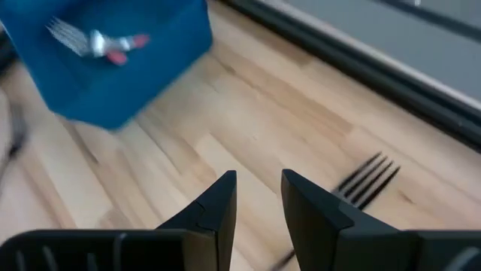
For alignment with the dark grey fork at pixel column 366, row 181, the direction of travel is right.
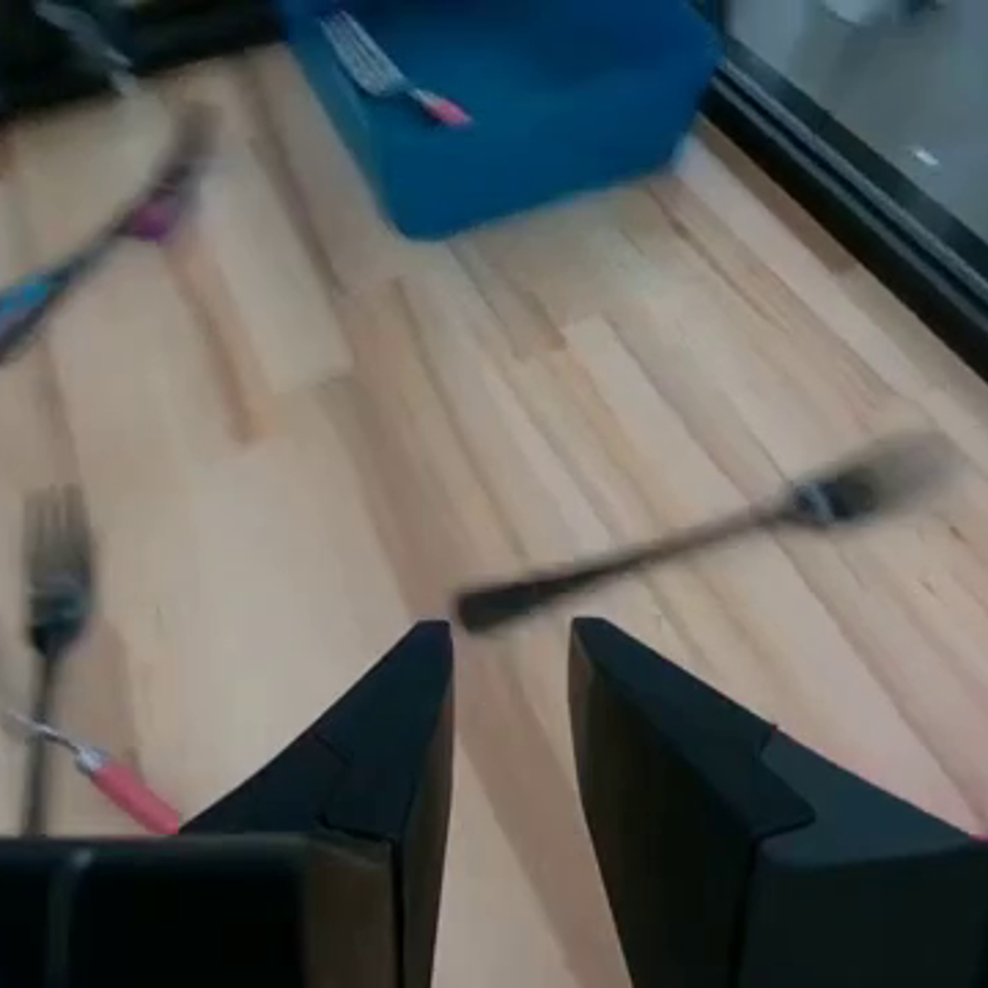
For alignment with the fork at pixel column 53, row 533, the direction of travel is left.
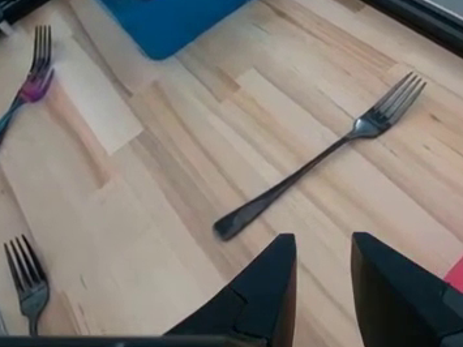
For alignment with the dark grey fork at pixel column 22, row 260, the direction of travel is left.
